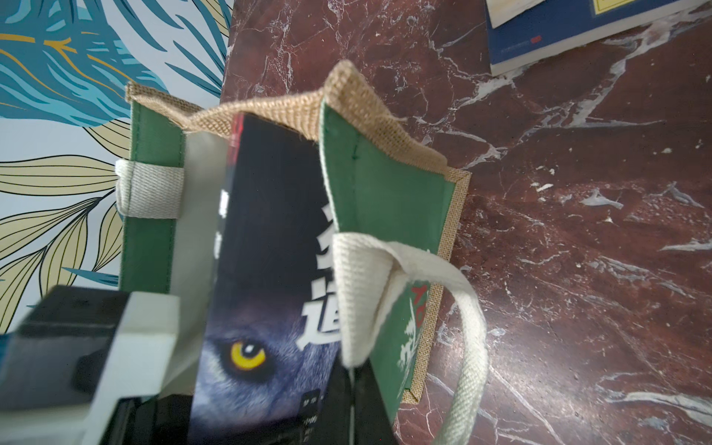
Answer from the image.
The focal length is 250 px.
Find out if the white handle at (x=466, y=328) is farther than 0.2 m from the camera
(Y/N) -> N
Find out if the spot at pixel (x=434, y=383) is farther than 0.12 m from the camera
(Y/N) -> Y
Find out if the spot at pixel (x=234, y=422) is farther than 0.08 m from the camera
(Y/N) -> Y
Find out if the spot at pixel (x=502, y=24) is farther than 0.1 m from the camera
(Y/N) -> Y
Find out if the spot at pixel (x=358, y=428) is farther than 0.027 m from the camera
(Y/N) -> Y
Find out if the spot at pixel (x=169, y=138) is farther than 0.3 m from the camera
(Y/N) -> N
